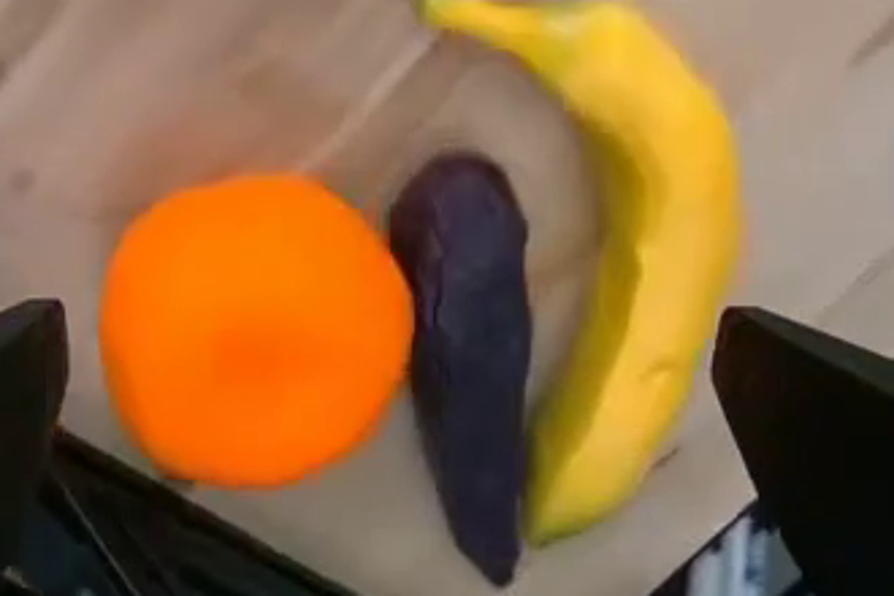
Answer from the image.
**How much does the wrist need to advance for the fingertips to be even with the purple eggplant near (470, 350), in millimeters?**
127 mm

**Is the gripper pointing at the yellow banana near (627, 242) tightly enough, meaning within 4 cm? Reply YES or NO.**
NO

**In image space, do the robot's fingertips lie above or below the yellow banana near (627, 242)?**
below

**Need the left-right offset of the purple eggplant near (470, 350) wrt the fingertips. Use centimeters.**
3.0 cm right

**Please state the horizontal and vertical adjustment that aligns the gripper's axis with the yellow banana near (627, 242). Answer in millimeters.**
75 mm right; 44 mm down

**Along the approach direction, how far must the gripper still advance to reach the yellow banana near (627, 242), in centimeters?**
13.7 cm

